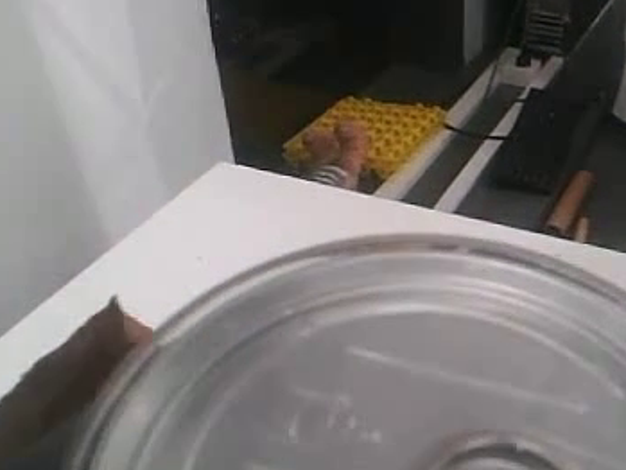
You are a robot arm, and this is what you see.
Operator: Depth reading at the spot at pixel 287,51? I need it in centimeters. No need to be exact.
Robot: 255
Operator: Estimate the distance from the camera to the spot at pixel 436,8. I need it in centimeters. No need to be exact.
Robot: 232
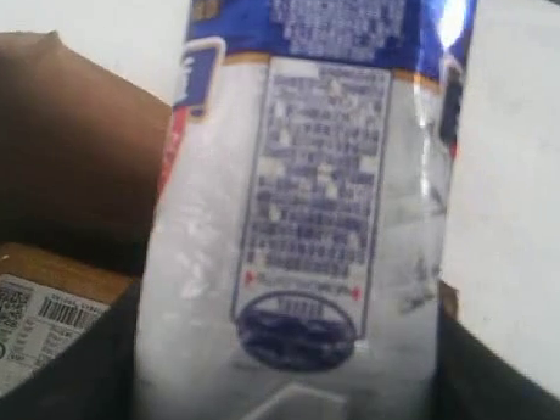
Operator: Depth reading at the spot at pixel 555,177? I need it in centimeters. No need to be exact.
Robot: 54
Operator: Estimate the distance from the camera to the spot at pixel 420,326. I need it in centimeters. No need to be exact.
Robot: 8
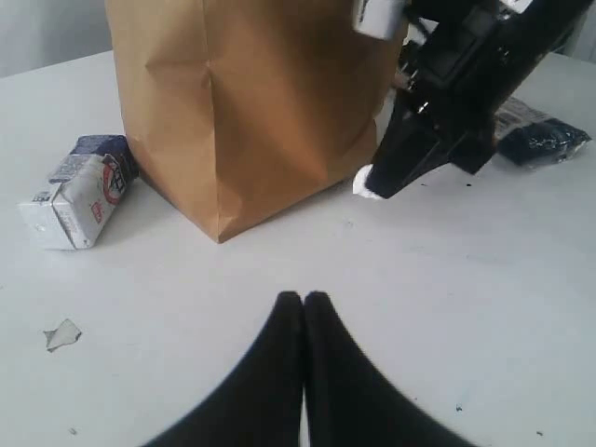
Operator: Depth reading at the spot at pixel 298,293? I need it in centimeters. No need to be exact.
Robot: 32
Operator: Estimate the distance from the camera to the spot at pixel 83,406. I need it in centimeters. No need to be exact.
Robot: 26
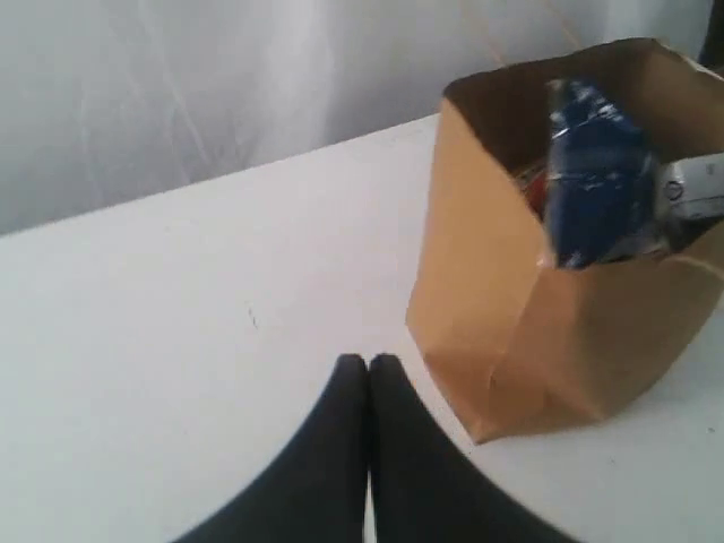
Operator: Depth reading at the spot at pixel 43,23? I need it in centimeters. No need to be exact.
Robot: 64
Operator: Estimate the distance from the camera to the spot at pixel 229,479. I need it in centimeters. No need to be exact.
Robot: 46
